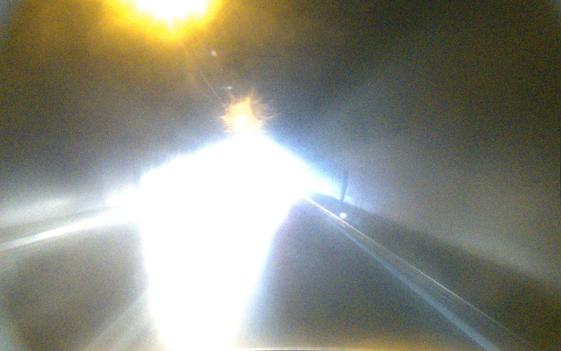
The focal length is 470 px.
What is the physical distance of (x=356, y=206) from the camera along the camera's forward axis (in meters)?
19.7

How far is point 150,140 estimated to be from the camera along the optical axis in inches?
995

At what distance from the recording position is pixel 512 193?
748 centimetres

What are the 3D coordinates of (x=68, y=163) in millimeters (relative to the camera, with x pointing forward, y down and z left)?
(15537, -305, 7138)

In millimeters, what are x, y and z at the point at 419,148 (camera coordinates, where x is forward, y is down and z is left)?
(11689, -580, -3326)

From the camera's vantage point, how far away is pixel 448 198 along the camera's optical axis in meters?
9.80

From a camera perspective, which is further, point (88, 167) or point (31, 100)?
point (88, 167)

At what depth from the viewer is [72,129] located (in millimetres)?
15569

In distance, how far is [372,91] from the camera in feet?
52.8

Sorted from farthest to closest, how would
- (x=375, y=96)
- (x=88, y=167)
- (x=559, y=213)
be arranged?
(x=88, y=167)
(x=375, y=96)
(x=559, y=213)

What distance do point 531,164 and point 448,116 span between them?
10.9ft

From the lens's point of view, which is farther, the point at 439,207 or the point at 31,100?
the point at 31,100

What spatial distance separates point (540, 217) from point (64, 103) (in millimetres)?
13645

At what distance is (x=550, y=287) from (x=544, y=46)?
3.01 m

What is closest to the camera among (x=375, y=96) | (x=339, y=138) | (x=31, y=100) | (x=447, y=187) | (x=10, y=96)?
(x=447, y=187)

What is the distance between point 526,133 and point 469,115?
6.63 ft

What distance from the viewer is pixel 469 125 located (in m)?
8.95

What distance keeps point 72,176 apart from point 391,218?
10.5m

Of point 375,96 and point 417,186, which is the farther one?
point 375,96

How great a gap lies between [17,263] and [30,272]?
0.71ft

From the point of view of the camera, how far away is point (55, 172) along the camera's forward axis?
14.7 m

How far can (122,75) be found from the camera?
16.9m

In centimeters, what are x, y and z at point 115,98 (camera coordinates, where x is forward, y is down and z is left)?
(1898, -285, 684)
